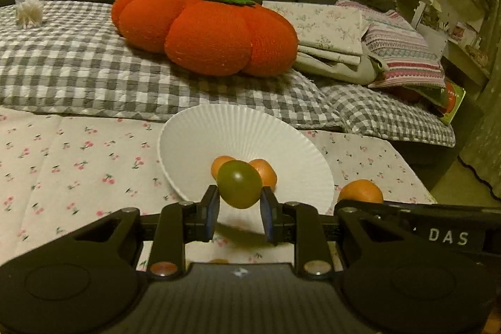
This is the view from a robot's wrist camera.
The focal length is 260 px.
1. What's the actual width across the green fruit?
3.0 cm
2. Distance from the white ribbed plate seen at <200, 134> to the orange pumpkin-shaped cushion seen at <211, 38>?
13.8 cm
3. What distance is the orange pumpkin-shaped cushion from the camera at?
35.3 cm
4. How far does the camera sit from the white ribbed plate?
33.2 cm
